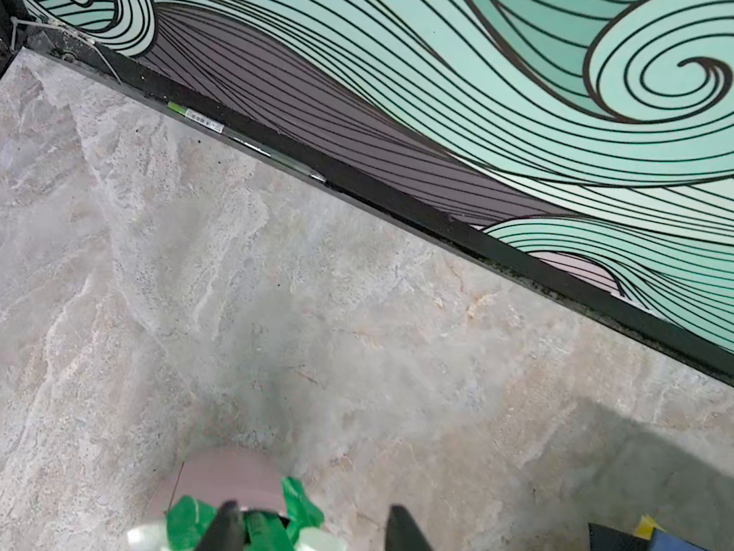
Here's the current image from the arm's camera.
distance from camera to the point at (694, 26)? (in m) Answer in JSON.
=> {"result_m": 0.234}
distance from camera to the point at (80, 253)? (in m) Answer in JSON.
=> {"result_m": 0.296}
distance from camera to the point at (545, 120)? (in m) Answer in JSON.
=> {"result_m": 0.310}
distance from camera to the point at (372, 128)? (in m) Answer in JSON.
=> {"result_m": 0.358}
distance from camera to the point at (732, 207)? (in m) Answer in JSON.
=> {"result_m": 0.336}
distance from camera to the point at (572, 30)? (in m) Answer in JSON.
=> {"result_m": 0.249}
